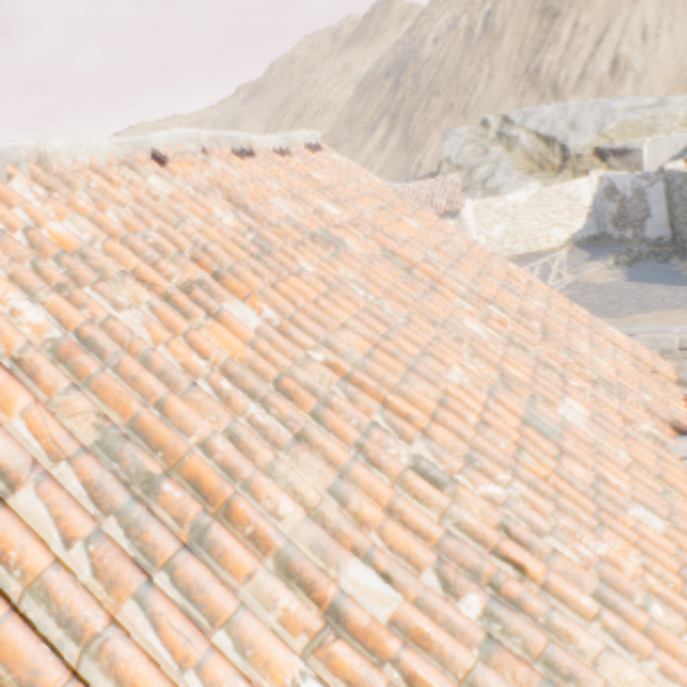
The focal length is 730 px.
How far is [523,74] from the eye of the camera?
2706 inches

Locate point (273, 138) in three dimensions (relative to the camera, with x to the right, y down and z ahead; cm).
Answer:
(-70, -199, 700)

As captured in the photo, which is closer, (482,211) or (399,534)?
(399,534)

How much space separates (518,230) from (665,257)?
982 cm

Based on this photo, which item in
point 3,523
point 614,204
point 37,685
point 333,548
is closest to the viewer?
point 37,685

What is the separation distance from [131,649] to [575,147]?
136 feet

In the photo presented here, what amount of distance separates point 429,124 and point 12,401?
77034 mm

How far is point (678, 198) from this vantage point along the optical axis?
102 ft

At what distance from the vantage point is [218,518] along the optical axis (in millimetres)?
2342

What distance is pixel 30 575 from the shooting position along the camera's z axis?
5.64 feet

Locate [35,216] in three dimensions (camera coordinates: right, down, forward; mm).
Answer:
(-1451, -603, 3220)

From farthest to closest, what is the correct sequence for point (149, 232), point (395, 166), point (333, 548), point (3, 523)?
point (395, 166) → point (149, 232) → point (333, 548) → point (3, 523)

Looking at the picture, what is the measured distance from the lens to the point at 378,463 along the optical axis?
3184 mm

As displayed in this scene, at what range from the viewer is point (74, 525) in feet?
6.24

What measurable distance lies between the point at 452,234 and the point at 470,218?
1243 inches

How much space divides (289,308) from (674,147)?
38818 mm

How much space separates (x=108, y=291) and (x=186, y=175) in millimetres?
2000

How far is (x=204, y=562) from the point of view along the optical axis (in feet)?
7.07

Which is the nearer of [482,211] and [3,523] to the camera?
[3,523]

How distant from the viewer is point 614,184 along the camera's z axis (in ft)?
119

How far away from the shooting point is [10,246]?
287 centimetres

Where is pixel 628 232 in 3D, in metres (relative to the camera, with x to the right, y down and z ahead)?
(12.34, -5.14, 36.31)

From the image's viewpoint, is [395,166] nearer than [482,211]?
No
